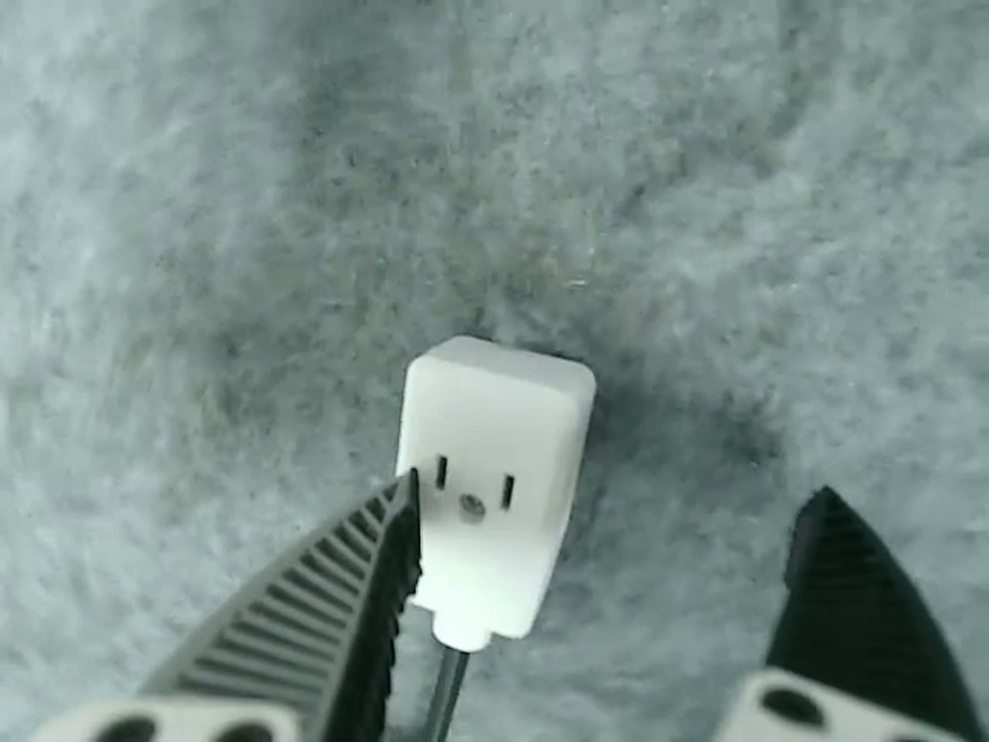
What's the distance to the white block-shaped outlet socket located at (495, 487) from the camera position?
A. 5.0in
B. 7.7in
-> A
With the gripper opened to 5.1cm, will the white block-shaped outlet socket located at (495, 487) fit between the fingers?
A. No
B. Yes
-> B
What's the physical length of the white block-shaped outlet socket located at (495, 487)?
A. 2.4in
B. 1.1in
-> A
